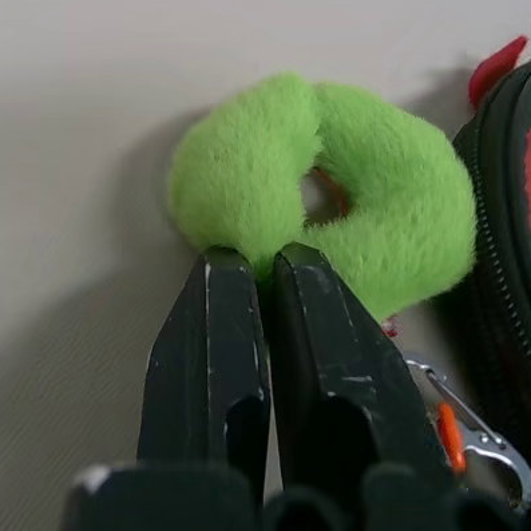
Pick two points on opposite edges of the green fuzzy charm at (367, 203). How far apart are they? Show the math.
Real span ≈ 6.0 cm
Edges: (181, 139), (474, 240)
Span in pixels = √((474 − 181)² + (240 − 139)²) = 310 px
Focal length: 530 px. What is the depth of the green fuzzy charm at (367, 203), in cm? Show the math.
Depth = focal length × real span / span in pixels = 530 × 6.0 / 310 = 10.3 cm
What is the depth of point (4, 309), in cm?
9.6
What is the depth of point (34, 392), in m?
0.091
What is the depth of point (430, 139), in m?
0.106
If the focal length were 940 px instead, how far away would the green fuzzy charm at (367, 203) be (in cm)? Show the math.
Depth = focal length × real span / span in pixels = 940 × 6.0 / 310 = 18.2 cm
